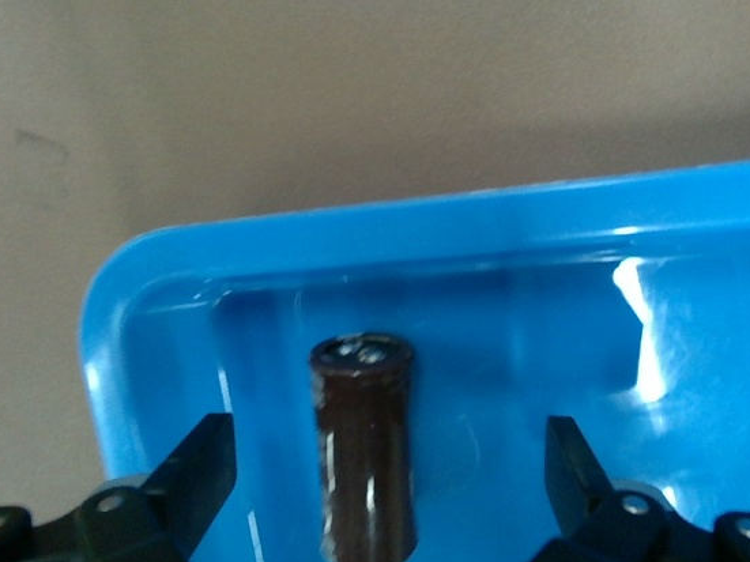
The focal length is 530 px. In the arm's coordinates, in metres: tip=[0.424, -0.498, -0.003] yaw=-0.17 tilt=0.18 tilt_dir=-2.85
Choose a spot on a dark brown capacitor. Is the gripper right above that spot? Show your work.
Dark brown capacitor: at (366, 444)
Where the gripper would land: (390, 444)
Offset right in the picture ≈ -0.001 m
Offset up in the picture ≈ 0.014 m
Picture right, in the arm's axes = (cos(yaw), sin(yaw)) = (cos(-0.17), sin(-0.17)) = (0.986, -0.169)
Picture up, in the arm's axes = (-sin(yaw), cos(yaw)) = (0.169, 0.986)
Move = offset right × picture right + offset up × picture up = -0.001 × (0.986, -0.169) + 0.014 × (0.169, 0.986) = (0.001, 0.014) m
New position = tip + move = (0.424, -0.498) + (0.001, 0.014) = (0.425, -0.484) m
Length of the move = √(0.001² + 0.014²) = 0.014 m
Lined up (within 0.02 m)? 0.014 < 0.02, so yes
